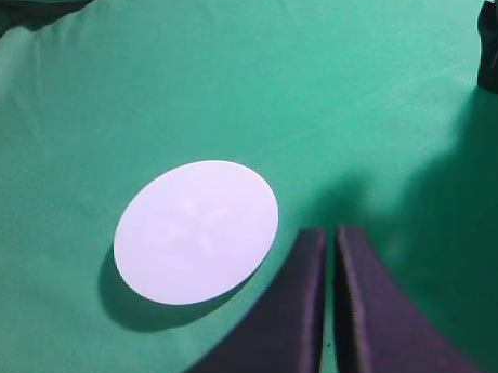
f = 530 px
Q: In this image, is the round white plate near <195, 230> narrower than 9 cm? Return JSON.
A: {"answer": false}
